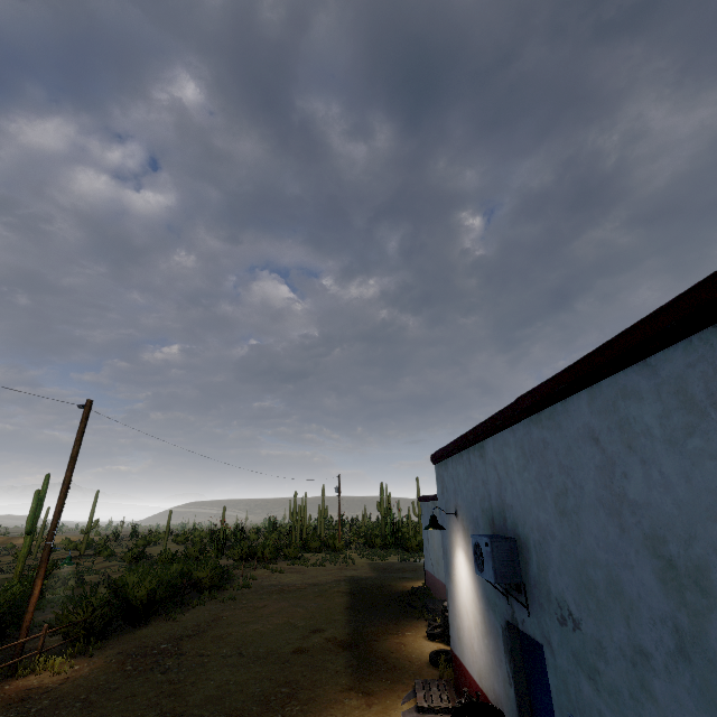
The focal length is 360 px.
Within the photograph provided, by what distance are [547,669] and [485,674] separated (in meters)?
2.57

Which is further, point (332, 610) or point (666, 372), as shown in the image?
point (332, 610)

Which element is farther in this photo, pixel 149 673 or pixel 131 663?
pixel 131 663

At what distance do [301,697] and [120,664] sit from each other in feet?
18.9

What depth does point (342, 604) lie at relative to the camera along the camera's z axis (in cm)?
1522

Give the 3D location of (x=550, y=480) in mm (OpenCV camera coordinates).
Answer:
(2223, 1407, 4148)

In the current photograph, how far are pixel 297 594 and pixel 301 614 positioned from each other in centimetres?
415

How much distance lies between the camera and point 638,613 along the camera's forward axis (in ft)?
9.51

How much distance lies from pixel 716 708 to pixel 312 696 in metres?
8.10

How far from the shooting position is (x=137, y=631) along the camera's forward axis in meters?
13.1

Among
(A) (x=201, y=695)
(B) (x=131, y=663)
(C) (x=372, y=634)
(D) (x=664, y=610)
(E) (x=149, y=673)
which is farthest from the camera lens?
(C) (x=372, y=634)

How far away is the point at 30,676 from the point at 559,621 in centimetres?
1356

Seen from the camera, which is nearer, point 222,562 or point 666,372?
point 666,372

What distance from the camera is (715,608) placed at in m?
2.29

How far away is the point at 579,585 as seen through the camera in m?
3.63

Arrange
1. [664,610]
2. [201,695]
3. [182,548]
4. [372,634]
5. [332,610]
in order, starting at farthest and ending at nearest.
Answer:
1. [182,548]
2. [332,610]
3. [372,634]
4. [201,695]
5. [664,610]

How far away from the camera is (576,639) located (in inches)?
145

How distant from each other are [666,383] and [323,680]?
32.5 ft

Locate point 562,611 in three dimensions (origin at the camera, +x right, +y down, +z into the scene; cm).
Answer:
(223, 276, 391)

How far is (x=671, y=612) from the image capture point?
2598 millimetres

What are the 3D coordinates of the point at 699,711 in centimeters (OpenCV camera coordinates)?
(227, 236, 239)

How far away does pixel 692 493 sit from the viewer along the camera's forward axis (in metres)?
2.44

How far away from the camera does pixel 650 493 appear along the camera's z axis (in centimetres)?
278
